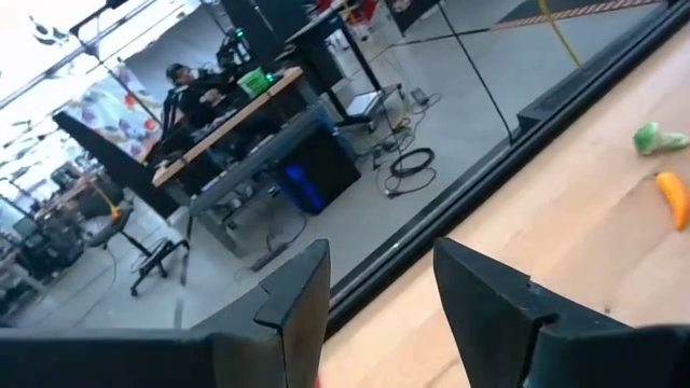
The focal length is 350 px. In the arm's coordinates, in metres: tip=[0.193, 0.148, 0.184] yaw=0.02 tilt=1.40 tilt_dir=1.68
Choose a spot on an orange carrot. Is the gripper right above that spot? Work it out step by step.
Orange carrot: at (670, 182)
Where the gripper would land: below the image
Error right in the image ≈ 0.186 m
Error up in the image ≈ 0.161 m
Image right, in the arm's axes = (cos(yaw), sin(yaw)) = (cos(0.02), sin(0.02)) = (1.000, 0.020)
Image up, in the arm's axes = (-sin(yaw), cos(yaw)) = (-0.020, 1.000)
Move = error right · image right + error up · image up = 0.186 · (1.000, 0.020) + 0.161 · (-0.020, 1.000) = (0.183, 0.165) m
Target = tip + move = (0.193, 0.148) + (0.183, 0.165) = (0.376, 0.313) m
Length of the move = √(0.183² + 0.165²) = 0.246 m
Lined up (within 0.02 m)? 0.246 ≥ 0.02, so no
